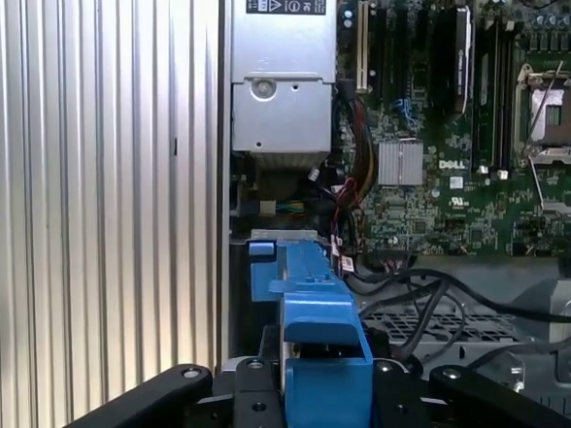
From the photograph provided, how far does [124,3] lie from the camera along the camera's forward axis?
398 millimetres

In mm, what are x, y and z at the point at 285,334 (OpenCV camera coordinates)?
(0, 33, 105)

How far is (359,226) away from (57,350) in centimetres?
34.4

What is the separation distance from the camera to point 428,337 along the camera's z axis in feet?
1.079

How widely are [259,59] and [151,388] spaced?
204 millimetres

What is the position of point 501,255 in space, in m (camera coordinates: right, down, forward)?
(0.223, 0.043, 0.400)

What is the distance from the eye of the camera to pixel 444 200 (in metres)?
0.395

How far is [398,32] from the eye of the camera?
1.269 ft

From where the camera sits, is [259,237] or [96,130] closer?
[259,237]

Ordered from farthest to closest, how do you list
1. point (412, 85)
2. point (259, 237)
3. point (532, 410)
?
point (412, 85) > point (259, 237) > point (532, 410)

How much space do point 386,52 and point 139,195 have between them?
290 mm

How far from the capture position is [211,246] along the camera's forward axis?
402 millimetres

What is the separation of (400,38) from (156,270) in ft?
1.125

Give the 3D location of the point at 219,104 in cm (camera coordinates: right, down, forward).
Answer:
(-4.1, -6.8, 23.9)

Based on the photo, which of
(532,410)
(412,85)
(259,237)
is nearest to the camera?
(532,410)

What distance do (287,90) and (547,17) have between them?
0.320 meters

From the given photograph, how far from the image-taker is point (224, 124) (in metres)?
0.238

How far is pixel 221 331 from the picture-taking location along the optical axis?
24.1 cm

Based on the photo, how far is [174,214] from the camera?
1.316 ft

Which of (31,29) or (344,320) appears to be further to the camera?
(31,29)

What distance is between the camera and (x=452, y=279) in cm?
40.4

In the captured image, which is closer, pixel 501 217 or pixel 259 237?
pixel 259 237

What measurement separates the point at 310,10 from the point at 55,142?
303 millimetres
